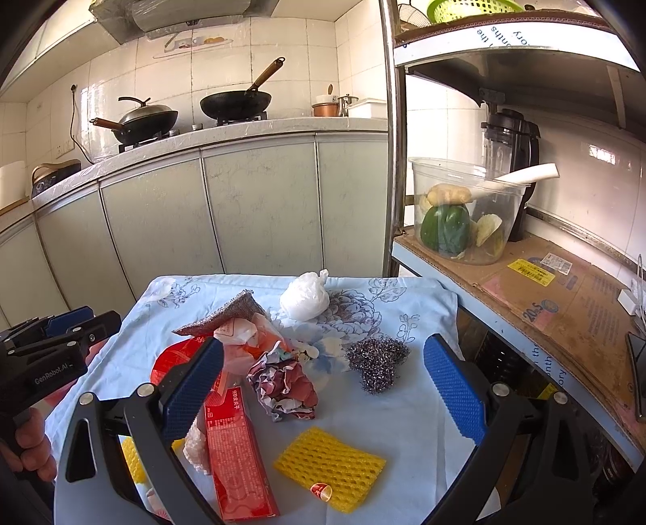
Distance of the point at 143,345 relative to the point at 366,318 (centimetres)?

33.4 centimetres.

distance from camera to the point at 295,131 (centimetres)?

74.0 centimetres.

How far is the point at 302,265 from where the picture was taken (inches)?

39.0 inches.

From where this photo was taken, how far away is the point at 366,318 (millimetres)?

335 millimetres.

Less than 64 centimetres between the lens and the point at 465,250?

Yes.

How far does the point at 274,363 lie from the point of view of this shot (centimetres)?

20.4 centimetres.

